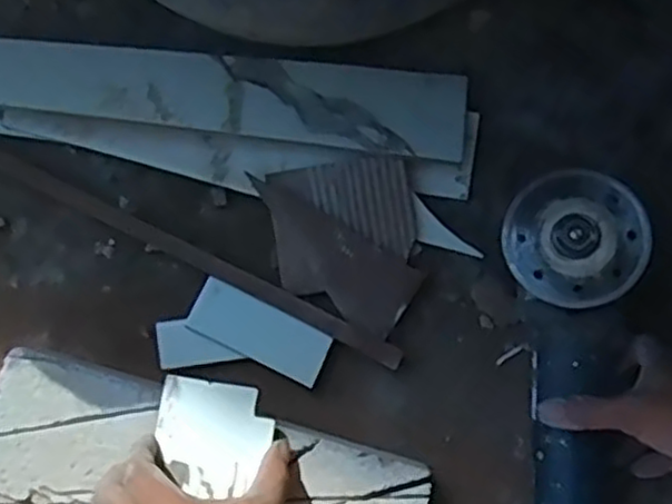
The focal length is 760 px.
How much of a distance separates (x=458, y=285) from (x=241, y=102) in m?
0.221

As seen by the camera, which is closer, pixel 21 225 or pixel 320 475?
pixel 320 475

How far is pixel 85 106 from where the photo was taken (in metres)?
0.577

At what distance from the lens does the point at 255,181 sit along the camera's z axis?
1.936ft

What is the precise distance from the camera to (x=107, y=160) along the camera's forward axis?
62.5cm

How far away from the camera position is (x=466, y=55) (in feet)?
1.998

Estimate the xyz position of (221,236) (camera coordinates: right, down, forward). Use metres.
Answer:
(-0.092, -0.013, 0.611)

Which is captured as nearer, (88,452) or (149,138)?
(88,452)

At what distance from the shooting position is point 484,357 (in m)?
0.584

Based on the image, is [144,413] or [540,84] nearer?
[144,413]

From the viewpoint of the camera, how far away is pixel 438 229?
595mm

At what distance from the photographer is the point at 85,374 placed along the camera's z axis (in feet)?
1.713

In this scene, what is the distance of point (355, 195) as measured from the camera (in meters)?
0.590

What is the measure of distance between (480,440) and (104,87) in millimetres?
394

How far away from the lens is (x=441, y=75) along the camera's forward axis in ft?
1.992

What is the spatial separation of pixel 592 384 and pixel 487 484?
0.377 ft

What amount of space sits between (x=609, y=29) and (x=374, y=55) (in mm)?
194

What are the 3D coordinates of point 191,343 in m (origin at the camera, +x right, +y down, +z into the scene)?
(-0.111, 0.070, 0.584)

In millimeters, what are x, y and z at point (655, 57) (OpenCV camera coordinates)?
(260, -158, 615)

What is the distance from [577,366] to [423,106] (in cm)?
22.9

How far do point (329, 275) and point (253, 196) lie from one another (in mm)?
91
